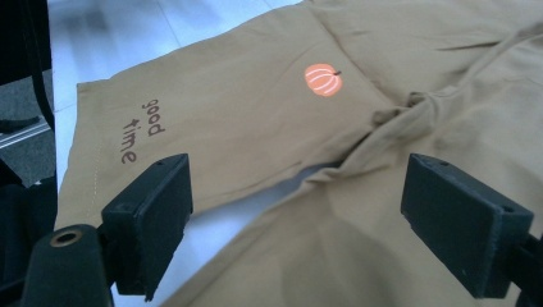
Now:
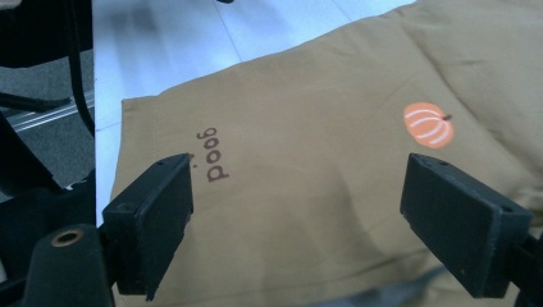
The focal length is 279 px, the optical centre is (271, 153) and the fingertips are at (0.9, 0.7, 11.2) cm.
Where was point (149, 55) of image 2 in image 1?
[100, 48]
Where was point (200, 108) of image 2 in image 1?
[144, 85]
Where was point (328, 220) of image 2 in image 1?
[243, 154]
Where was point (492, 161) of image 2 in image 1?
[370, 102]
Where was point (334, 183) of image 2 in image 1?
[249, 127]
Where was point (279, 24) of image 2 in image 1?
[212, 17]
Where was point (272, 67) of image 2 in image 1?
[204, 49]
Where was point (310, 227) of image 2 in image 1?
[229, 159]
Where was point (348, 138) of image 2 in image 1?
[261, 95]
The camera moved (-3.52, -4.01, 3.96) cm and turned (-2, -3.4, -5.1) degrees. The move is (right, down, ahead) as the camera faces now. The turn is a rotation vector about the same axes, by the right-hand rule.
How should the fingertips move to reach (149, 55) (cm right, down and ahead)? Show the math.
Match in image 1: (100, 48)
Lens distortion: small
Corrected for the turn = (100, 48) rotated by (2, 3.4, 5.1) degrees = (130, 27)
Disparity in y = 27 − 55 = -28 px
Pixels from centre = 27 − 153 = -126 px
Depth = (focal length × move down − pixels from centre × move ahead) ÷ disparity = (279 × (-4.01) − (-126) × 3.96) ÷ (-28) = (-1118.79 − (-498.96)) ÷ (-28) = -619.83 ÷ (-28) = 22.1 cm
Right of the camera = (x − centre x) × depth ÷ focal length = (149 − 271) × 22.1 ÷ 279 = -9.7 cm
Down from the camera = (y − centre y) × depth ÷ focal length = (55 − 153) × 22.1 ÷ 279 = -7.8 cm
From the fingertips = (right, down, depth) − fingertips = (-9.7, -7.8, 22.1) − (0.9, 0.7, 11.2) = (-10.6, -8.5, 10.9) cm
If I closed now, would that point be between the fingertips? no
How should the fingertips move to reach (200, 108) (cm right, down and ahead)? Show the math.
Match in image 1: (144, 85)
Lens distortion: small
Corrected for the turn = (144, 85) rotated by (2, 3.4, 5.1) degrees = (169, 66)
Disparity in y = 66 − 108 = -42 px
Pixels from centre = 66 − 153 = -87 px
Depth = (focal length × move down − pixels from centre × move ahead) ÷ disparity = (279 × (-4.01) − (-87) × 3.96) ÷ (-42) = (-1118.79 − (-344.52)) ÷ (-42) = -774.27 ÷ (-42) = 18.4 cm
Right of the camera = (x − centre x) × depth ÷ focal length = (200 − 271) × 18.4 ÷ 279 = -4.7 cm
Down from the camera = (y − centre y) × depth ÷ focal length = (108 − 153) × 18.4 ÷ 279 = -3.0 cm
From the fingertips = (right, down, depth) − fingertips = (-4.7, -3.0, 18.4) − (0.9, 0.7, 11.2) = (-5.6, -3.7, 7.2) cm
If I closed now, would that point be between the fingertips? no
